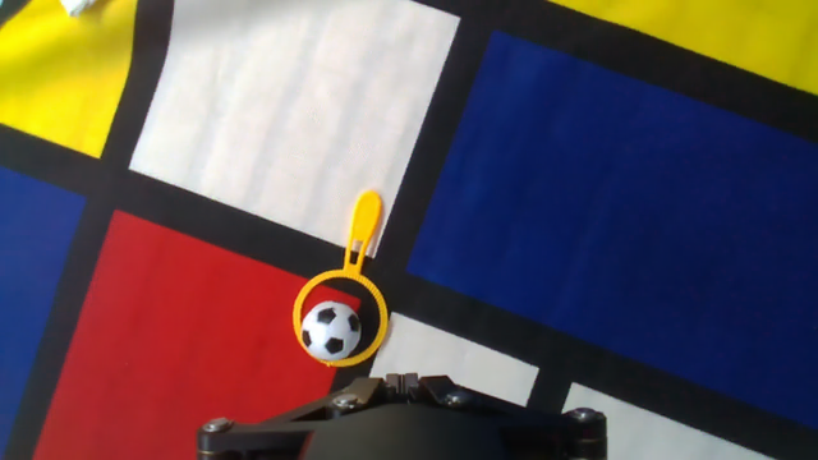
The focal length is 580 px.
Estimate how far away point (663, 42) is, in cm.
34.8
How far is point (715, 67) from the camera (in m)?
0.346
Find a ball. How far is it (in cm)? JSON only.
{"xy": [330, 325], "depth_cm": 33.2}
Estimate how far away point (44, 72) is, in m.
0.371
